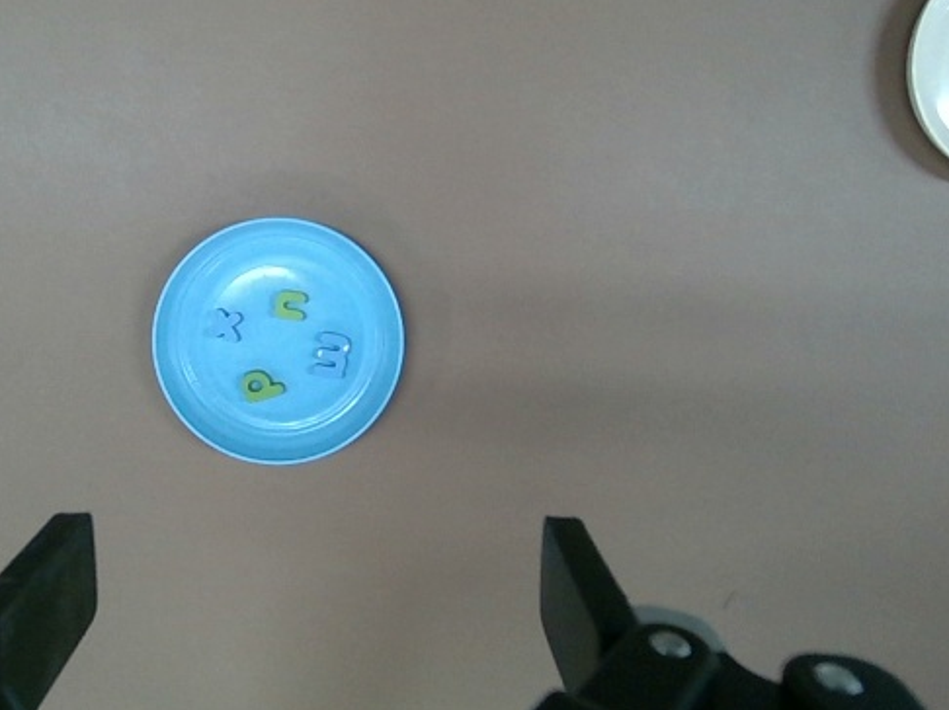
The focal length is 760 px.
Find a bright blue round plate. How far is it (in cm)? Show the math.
Position in the image: (278, 322)
Endpoints: (151, 341), (403, 341)
Apparent span = 403 - 151 = 252 px
Real span ≈ 20.1 cm
Depth = focal length × real span / apparent span = 760 × 20.1 / 252 = 60.6 cm
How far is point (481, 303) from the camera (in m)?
0.633
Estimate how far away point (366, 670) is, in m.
0.655
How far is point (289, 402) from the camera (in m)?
0.627
